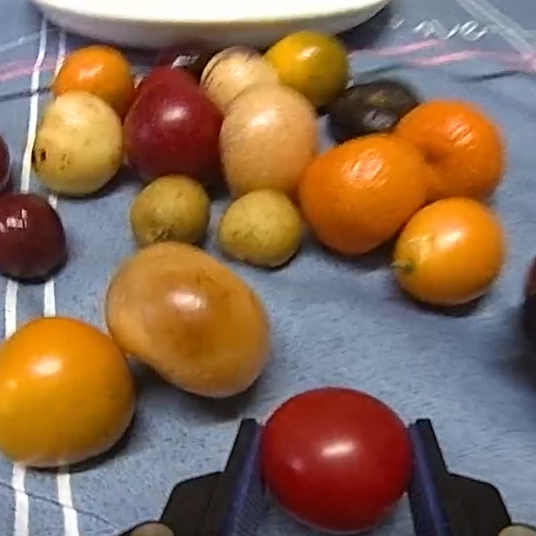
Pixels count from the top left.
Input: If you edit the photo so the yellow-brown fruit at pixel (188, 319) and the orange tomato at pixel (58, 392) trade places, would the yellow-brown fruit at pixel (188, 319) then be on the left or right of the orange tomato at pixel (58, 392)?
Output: left
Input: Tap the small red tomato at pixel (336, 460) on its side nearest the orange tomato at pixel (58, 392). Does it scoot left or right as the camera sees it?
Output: right
